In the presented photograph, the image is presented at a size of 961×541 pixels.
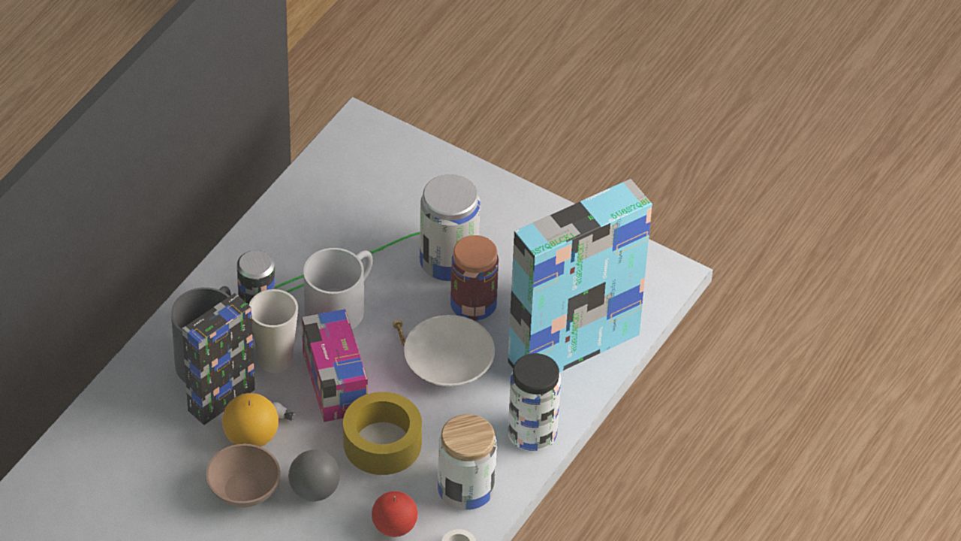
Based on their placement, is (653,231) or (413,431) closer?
(413,431)

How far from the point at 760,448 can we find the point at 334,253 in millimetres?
1132

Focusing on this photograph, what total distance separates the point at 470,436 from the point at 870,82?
191.9 cm

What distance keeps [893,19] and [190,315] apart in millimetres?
2052

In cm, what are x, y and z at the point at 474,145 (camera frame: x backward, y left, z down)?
(-601.5, 1.0, -22.8)

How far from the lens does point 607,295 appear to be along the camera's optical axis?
4635 millimetres

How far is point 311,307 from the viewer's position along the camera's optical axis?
15.476 ft

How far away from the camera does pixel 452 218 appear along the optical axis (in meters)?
4.706

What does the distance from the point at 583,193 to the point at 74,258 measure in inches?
56.12

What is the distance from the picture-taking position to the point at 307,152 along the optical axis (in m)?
4.971

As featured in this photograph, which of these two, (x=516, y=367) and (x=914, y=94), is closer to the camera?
(x=516, y=367)

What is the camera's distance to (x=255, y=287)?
465.0 cm

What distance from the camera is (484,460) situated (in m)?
4.467

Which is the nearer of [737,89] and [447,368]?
[447,368]

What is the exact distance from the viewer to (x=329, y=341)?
463.0 cm

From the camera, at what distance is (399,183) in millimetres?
4935

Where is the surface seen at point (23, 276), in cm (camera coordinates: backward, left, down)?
(-463.7, 64.2, 0.9)
